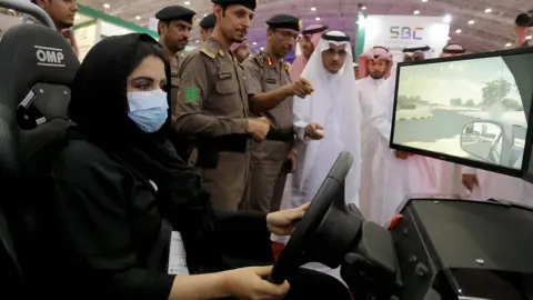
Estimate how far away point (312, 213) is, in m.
0.926
